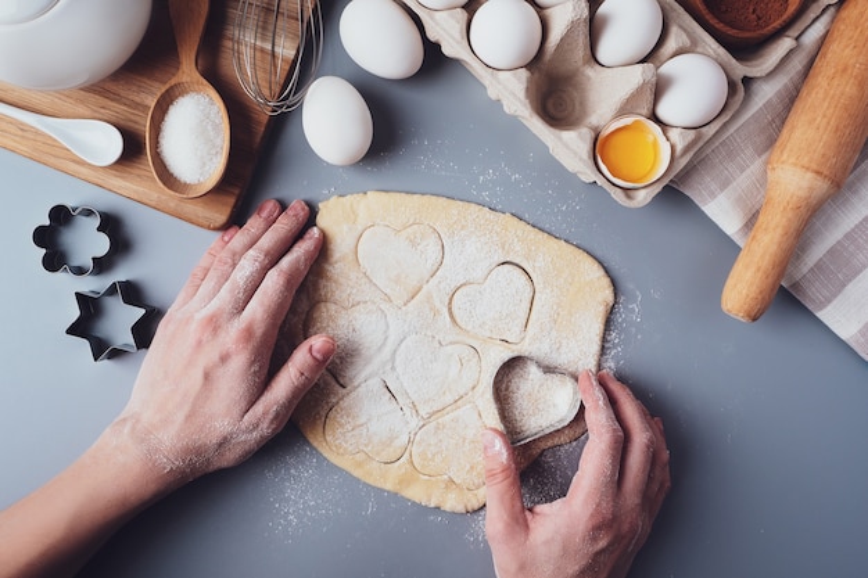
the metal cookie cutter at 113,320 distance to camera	67.7 centimetres
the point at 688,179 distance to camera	64.9 centimetres
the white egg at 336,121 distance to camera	62.9 centimetres
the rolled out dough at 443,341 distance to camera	67.0 centimetres
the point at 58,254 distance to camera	67.8 centimetres
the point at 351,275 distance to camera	67.1 centimetres
